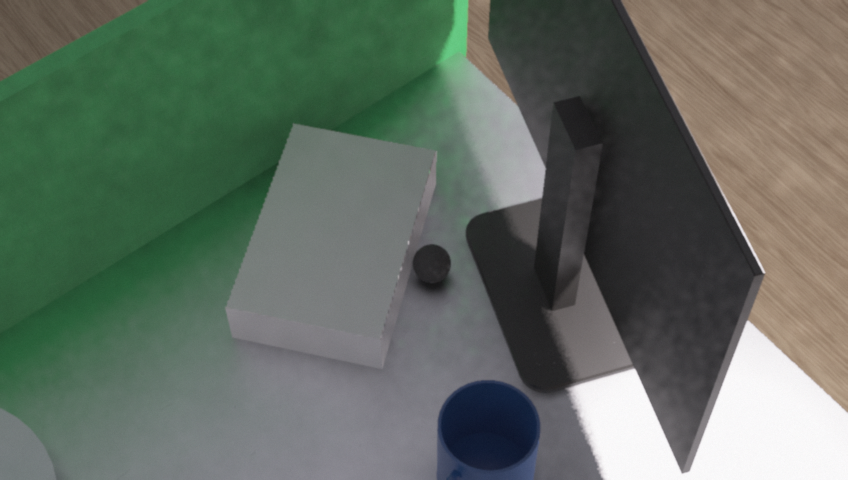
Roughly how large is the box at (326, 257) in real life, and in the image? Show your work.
True span ≈ 24.2 cm
Edges: (299, 351), (362, 137)
Apparent span = √((362 − 299)² + (351 − 137)²) = 223 px
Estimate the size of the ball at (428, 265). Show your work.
True span ≈ 3.8 cm
Edges: (418, 276), (444, 250)
Apparent span = √((444 − 418)² + (276 − 250)²) = 37 px
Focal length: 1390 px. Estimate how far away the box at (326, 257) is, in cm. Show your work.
Distance from the camera = focal length × true span / apparent span = 1390 × 24.2 / 223 = 150.8 cm
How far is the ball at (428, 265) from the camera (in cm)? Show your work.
Distance from the camera = focal length × true span / apparent span = 1390 × 3.8 / 37 = 142.8 cm
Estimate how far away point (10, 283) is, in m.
1.367
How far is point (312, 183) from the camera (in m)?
1.440
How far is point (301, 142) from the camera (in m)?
1.470
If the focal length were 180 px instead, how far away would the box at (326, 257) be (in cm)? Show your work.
Distance from the camera = focal length × true span / apparent span = 180 × 24.2 / 223 = 19.5 cm
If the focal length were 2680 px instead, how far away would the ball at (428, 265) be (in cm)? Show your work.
Distance from the camera = focal length × true span / apparent span = 2680 × 3.8 / 37 = 275.2 cm
